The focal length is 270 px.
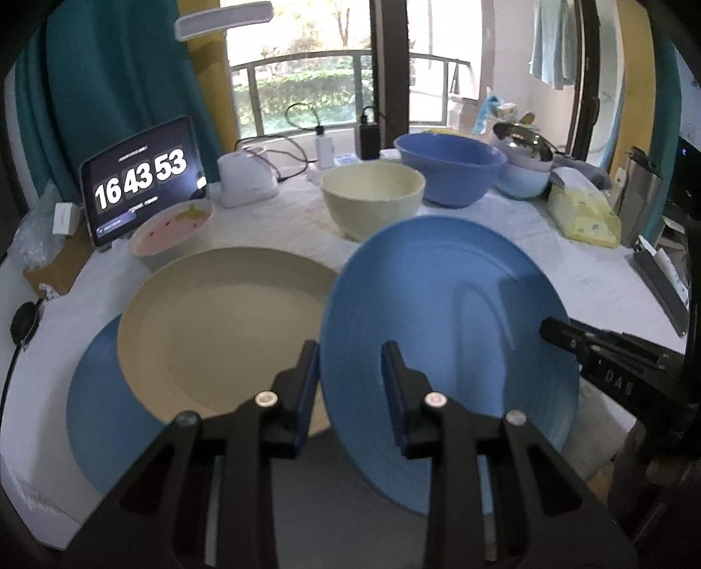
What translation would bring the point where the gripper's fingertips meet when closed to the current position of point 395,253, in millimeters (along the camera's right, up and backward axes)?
(32, 54, -47)

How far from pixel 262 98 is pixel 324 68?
0.494 m

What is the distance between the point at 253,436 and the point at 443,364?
0.133 meters

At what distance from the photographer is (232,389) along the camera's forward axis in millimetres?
165

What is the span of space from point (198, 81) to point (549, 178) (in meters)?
0.614

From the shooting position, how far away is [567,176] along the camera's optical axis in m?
0.285

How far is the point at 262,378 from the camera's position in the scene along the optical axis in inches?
7.03

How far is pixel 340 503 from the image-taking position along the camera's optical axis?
12.1 centimetres

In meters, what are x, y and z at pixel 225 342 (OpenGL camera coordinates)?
(-0.097, -0.047, -0.193)

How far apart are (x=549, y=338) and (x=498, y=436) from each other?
0.132 metres

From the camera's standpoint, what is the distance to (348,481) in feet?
0.432

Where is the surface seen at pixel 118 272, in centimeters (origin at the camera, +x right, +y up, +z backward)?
(-33.7, 1.5, -28.7)

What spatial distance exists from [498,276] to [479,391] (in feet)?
0.298

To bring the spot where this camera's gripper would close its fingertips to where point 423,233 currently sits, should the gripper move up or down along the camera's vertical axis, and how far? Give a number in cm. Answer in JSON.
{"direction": "up", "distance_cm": 7.0}

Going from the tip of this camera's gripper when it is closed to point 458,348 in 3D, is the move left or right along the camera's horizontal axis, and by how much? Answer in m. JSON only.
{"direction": "right", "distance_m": 0.074}

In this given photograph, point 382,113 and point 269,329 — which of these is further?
point 382,113

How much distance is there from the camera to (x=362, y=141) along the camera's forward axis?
423 mm

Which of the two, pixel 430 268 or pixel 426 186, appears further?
pixel 426 186

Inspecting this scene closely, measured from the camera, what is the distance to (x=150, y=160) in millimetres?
340

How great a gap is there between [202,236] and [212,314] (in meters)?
0.101

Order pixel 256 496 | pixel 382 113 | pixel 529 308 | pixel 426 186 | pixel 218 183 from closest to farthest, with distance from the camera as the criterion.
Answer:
pixel 256 496 → pixel 529 308 → pixel 426 186 → pixel 218 183 → pixel 382 113

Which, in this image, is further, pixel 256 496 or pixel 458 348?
pixel 458 348

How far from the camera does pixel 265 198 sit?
40.8 centimetres

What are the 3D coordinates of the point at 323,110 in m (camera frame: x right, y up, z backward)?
(-0.188, 1.286, -1.708)

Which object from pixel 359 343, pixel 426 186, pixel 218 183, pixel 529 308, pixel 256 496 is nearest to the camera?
pixel 256 496

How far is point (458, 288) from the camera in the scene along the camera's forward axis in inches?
7.31

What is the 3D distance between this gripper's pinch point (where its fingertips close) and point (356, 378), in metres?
0.016
